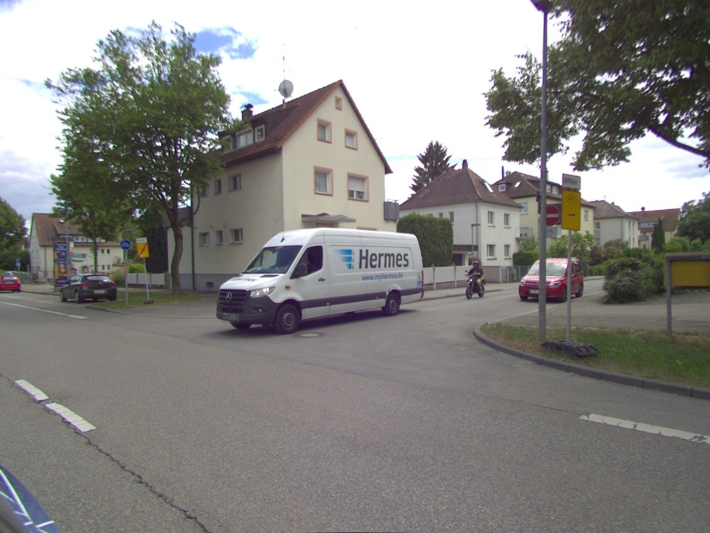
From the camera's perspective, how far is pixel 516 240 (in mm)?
41201

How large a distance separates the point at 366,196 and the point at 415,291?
1227 centimetres

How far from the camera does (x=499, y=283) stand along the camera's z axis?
105ft

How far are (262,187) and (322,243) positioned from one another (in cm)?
1205

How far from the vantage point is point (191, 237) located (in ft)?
90.7

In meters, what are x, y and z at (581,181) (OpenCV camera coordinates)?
(3.63, -1.32, 7.05)

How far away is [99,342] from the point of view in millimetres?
9807

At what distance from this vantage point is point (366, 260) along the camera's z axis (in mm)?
12808

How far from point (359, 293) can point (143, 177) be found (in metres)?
11.5

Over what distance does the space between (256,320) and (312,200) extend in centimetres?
1348

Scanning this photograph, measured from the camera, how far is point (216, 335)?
34.7 ft

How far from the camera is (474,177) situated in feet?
133

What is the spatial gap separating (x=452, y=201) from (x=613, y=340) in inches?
1213

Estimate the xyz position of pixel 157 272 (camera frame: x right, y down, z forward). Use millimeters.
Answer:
(-14268, 420, 32205)

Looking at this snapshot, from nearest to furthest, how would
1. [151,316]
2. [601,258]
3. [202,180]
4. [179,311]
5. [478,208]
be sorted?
1. [151,316]
2. [179,311]
3. [202,180]
4. [478,208]
5. [601,258]

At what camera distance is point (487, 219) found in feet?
121

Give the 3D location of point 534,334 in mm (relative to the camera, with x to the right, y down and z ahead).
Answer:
(3630, 1332, 8909)

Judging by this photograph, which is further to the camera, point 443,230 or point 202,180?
point 443,230

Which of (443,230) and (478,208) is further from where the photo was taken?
(478,208)

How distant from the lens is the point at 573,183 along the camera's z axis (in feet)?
23.1

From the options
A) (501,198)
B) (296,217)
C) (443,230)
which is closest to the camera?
(296,217)

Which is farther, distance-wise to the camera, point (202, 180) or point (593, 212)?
point (593, 212)

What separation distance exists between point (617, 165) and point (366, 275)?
6.79 m
